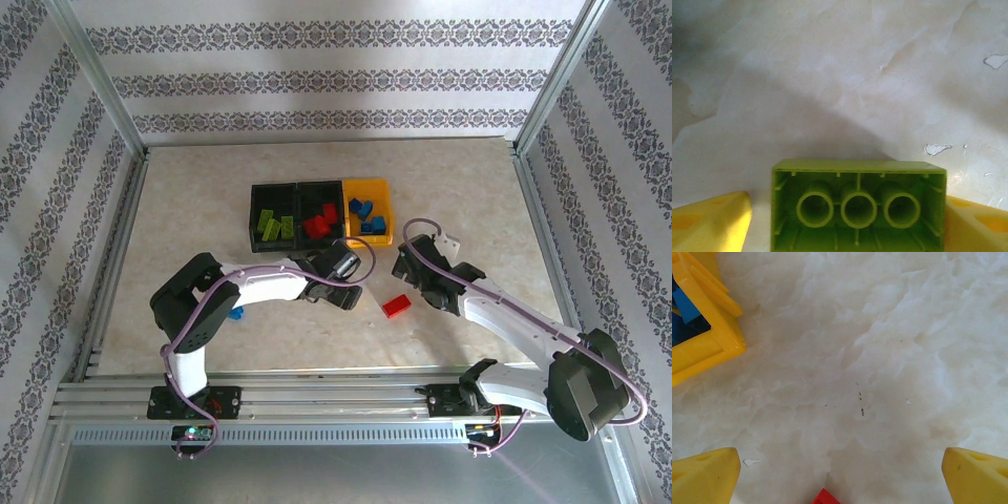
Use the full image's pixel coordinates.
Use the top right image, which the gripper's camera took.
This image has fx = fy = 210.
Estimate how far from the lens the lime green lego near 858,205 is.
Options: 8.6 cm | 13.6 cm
8.6 cm
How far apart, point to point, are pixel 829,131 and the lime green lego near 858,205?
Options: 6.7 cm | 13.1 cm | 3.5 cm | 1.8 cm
3.5 cm
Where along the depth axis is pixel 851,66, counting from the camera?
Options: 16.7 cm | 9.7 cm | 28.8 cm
9.7 cm
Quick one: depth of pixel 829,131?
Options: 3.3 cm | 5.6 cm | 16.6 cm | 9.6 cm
9.6 cm
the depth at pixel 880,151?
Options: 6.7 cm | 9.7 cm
9.7 cm
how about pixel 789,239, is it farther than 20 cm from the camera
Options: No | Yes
No
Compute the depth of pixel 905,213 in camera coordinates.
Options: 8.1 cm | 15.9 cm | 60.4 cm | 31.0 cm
8.1 cm
